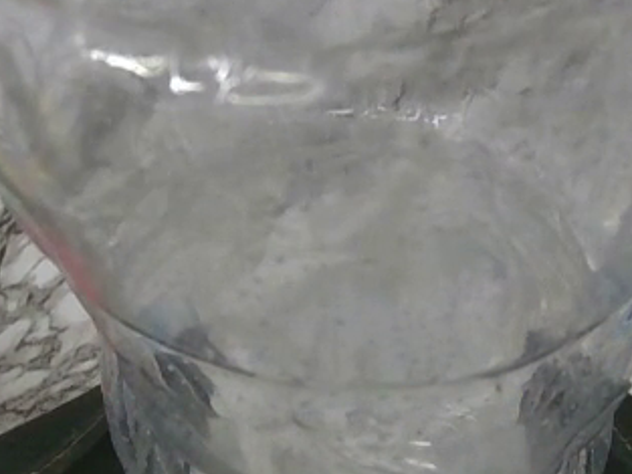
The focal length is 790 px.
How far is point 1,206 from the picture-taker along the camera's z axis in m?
0.393

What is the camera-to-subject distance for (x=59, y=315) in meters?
0.364

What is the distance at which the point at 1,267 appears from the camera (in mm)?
379

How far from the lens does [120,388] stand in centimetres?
11.4

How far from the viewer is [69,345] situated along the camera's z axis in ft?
1.170

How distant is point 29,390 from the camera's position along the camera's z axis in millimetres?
351
